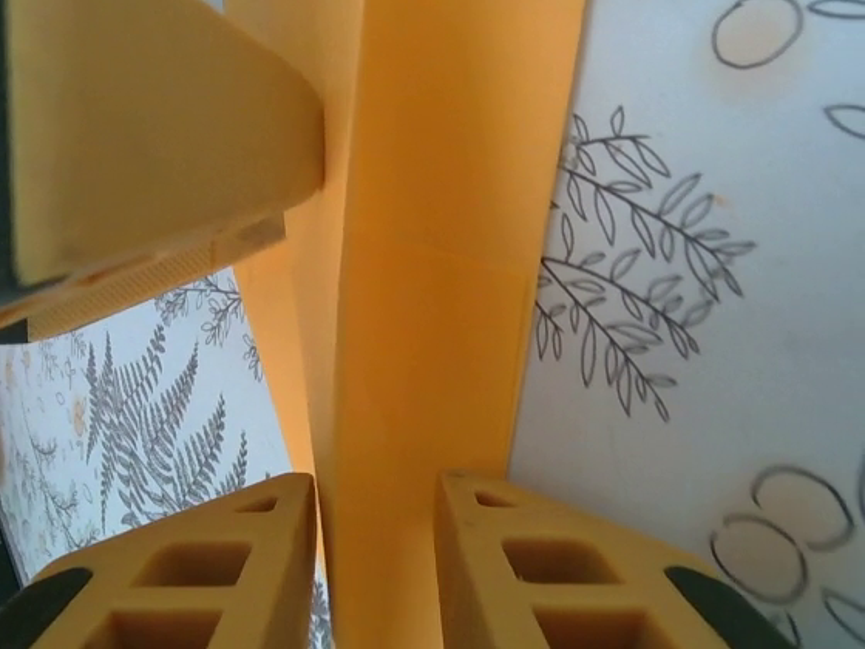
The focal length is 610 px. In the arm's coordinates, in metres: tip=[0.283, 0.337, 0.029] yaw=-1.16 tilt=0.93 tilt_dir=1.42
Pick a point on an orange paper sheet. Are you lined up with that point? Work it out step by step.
Orange paper sheet: at (437, 48)
Spot straight below the gripper: (375, 502)
Error right in the picture ~ 0.016 m
Error up in the picture ~ 0.065 m
Picture right, in the arm's axes = (cos(yaw), sin(yaw)) = (cos(-1.16), sin(-1.16)) = (0.399, -0.917)
Picture up, in the arm's axes = (-sin(yaw), cos(yaw)) = (0.917, 0.399)
Move = error right * picture right + error up * picture up = 0.016 * (0.399, -0.917) + 0.065 * (0.917, 0.399) = (0.066, 0.011) m
Goal = tip + move = (0.283, 0.337) + (0.066, 0.011) = (0.349, 0.348) m
Length of the move = sqrt(0.066**2 + 0.011**2) = 0.067 m
Lined up (within 0.02 m)? 0.067 >= 0.02, so no
